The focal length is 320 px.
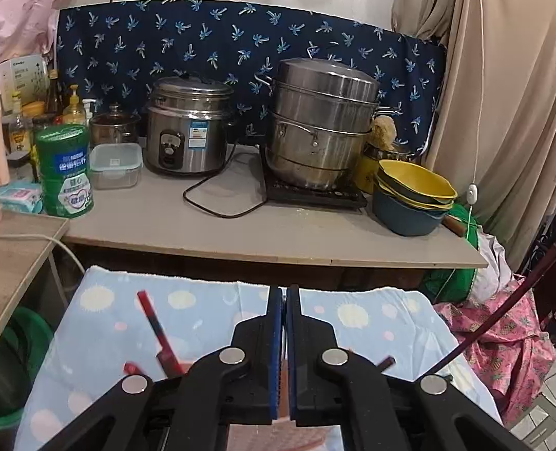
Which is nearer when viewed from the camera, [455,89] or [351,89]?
[351,89]

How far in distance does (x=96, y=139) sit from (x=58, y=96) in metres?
0.214

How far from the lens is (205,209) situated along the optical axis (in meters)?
0.714

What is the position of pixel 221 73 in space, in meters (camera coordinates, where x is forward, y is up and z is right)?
(0.954, 0.506, -0.192)

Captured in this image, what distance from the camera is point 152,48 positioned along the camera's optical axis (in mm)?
880

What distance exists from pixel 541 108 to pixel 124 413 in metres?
1.399

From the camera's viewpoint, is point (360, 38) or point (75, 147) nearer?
point (75, 147)

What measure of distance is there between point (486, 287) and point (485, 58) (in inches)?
31.27

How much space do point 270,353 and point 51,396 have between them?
0.398 m

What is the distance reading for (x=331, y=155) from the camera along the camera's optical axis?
76.5cm

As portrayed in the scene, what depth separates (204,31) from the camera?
86.5cm

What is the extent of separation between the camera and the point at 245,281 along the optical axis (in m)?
0.680

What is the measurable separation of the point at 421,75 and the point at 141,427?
1203 mm

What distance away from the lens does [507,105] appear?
0.901 m

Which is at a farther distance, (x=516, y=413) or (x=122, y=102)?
(x=122, y=102)

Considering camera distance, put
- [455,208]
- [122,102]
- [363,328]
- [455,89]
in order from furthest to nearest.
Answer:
[455,208] > [122,102] > [455,89] > [363,328]

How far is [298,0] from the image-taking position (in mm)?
931

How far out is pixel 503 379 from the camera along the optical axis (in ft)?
2.100

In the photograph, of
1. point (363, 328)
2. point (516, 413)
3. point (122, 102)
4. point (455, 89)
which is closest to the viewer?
point (363, 328)

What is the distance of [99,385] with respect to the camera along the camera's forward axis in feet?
1.070

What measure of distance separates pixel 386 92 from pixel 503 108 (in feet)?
1.568

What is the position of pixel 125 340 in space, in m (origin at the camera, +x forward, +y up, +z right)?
(0.400, -0.169, -0.222)

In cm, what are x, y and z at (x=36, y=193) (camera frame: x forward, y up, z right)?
(56.7, 6.5, -55.6)
